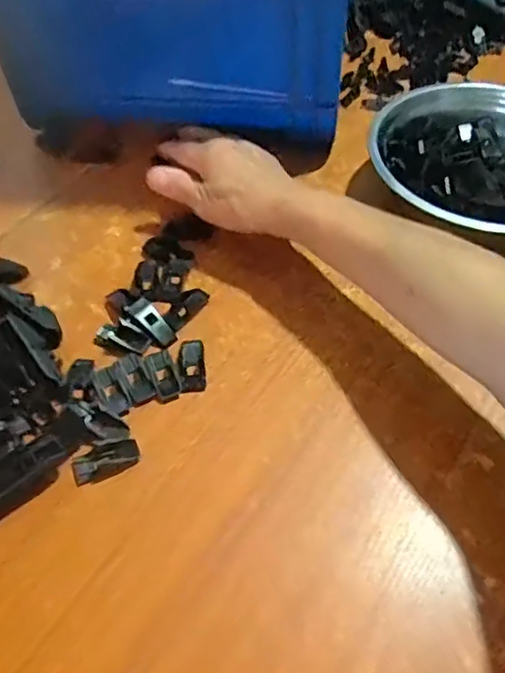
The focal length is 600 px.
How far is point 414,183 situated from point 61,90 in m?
0.337

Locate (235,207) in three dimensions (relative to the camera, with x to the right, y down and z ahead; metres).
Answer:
(-0.013, -0.097, 0.453)

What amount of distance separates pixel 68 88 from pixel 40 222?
0.440 feet

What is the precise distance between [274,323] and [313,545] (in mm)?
170

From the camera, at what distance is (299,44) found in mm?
507

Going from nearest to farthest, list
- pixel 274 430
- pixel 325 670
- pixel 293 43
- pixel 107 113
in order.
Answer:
pixel 325 670 < pixel 274 430 < pixel 293 43 < pixel 107 113

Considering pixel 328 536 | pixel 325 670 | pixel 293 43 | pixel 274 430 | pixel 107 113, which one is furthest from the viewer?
pixel 107 113

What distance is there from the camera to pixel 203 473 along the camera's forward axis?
39.1 cm

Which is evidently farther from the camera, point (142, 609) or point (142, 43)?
point (142, 43)

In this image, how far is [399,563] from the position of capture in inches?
13.71

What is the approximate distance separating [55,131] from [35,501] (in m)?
0.373

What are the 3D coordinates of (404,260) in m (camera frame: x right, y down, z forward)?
(0.093, -0.046, 0.362)

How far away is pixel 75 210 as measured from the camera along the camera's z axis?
21.55 inches

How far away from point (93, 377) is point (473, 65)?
558mm

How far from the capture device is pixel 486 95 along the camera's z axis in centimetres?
52.5

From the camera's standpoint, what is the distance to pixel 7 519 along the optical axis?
14.64 inches

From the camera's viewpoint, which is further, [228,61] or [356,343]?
[228,61]

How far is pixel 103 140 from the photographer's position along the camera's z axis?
23.37 inches

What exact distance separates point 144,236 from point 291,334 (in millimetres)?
166

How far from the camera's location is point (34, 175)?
0.588 metres

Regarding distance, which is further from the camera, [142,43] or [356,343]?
[142,43]

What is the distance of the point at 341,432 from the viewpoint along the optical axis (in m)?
0.402

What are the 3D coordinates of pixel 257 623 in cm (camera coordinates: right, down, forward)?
(0.3, 16.1, 33.6)
